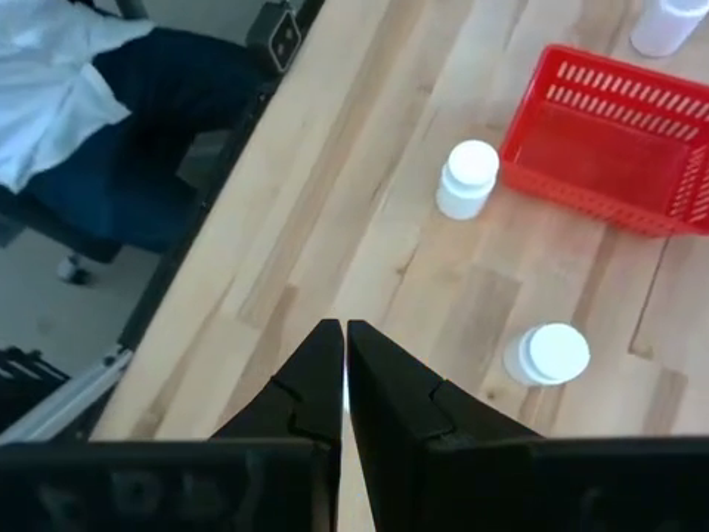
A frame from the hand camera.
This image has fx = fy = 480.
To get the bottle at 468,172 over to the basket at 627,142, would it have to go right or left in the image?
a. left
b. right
b

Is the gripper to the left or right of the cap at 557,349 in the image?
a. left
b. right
a

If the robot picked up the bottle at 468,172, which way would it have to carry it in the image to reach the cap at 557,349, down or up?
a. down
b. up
a

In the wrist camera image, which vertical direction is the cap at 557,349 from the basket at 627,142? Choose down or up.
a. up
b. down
b

